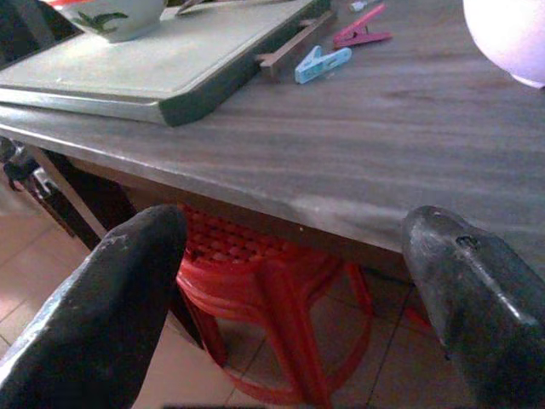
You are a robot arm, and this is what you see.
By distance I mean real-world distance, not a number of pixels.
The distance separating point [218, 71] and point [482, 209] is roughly 8 inches.
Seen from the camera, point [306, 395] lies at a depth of 27 inches.
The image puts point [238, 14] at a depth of 14 inches.
